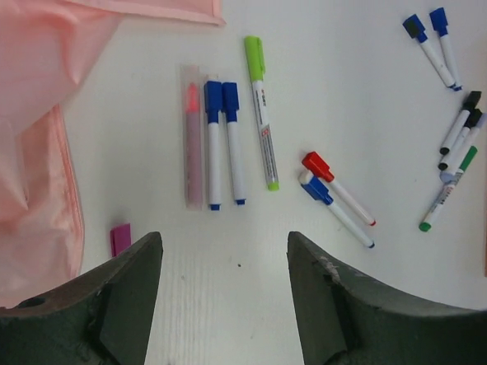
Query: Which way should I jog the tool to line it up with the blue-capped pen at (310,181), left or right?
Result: From what I can see, right.
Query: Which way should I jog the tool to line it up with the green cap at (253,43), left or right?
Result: From what I can see, right.
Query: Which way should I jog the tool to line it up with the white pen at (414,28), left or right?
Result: From what I can see, right.
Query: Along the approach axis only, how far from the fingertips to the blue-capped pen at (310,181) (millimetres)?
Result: Still 121 millimetres.
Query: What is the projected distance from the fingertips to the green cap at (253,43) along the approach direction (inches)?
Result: Estimated 8.2 inches.
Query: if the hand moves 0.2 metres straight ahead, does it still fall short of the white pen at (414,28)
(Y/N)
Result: Y
